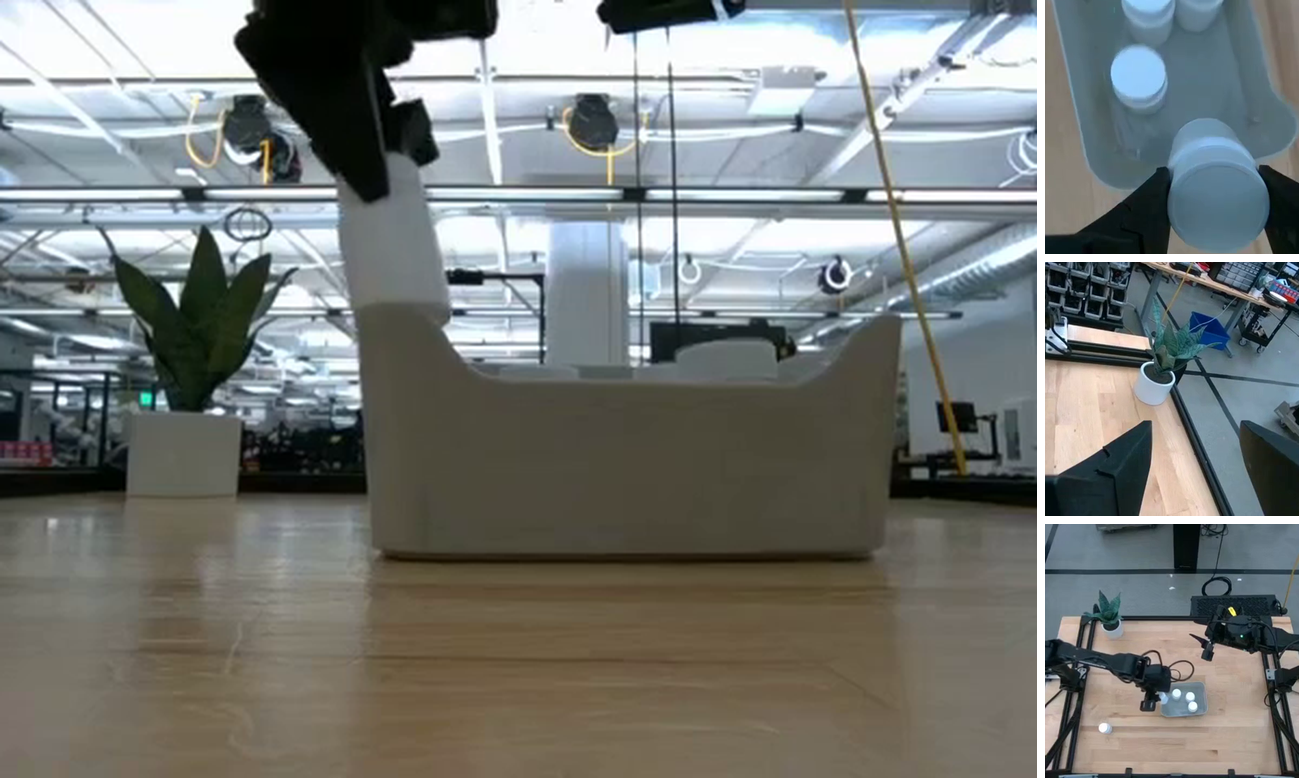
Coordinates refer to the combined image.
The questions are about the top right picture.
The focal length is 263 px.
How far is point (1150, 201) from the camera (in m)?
0.076
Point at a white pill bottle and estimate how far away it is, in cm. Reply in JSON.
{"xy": [1215, 190], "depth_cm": 8.7}
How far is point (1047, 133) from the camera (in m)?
0.234
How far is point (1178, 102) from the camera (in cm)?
24.6
